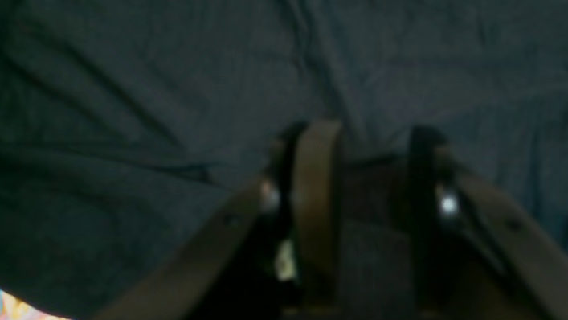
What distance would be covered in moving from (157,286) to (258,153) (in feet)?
0.60

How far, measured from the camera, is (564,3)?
0.562 feet

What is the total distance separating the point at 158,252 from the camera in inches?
11.10

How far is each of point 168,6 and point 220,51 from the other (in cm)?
5.4

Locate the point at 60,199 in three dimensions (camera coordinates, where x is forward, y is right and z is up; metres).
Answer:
(0.335, -0.150, -0.028)

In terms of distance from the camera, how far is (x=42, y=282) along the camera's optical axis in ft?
1.10

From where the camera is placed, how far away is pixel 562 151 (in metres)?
0.17

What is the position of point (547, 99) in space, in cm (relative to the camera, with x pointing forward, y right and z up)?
(17.2, 11.2, 2.6)

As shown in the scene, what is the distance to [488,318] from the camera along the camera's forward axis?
0.07 m

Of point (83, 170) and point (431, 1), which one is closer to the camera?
point (431, 1)

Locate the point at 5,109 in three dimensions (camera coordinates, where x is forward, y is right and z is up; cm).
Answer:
(38.1, -20.7, 3.7)

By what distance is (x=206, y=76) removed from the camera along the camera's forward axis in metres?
0.28

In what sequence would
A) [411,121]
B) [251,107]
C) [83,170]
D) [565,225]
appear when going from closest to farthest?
[565,225], [411,121], [251,107], [83,170]

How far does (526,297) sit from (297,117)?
0.620ft

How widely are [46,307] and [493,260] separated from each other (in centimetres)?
33.5

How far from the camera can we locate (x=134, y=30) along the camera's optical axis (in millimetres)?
312

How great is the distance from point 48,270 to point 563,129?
333 mm

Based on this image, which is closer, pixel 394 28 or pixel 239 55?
pixel 394 28

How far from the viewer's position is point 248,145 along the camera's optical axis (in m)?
0.26

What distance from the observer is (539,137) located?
172mm

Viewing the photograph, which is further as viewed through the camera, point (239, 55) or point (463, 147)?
point (239, 55)

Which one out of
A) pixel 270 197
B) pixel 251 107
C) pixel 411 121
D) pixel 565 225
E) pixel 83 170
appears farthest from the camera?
pixel 83 170

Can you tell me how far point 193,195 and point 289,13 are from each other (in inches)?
4.65
